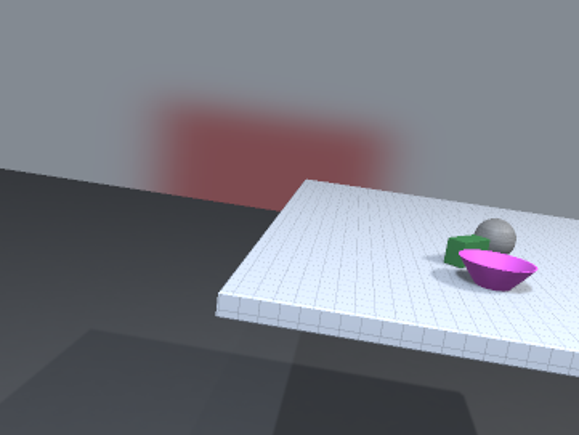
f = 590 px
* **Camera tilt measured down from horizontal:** 12 degrees
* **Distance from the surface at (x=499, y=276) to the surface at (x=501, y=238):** 186 mm
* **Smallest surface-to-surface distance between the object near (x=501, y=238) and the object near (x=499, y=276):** 88 mm
